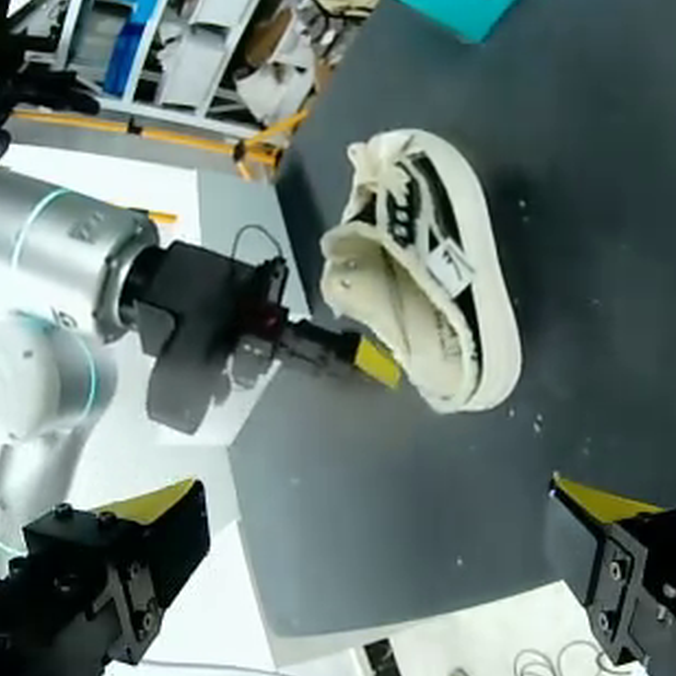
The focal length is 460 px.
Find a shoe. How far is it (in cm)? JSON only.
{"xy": [412, 272], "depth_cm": 30.2}
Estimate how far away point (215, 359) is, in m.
0.264
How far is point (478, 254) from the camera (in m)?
0.324
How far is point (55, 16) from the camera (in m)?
1.451
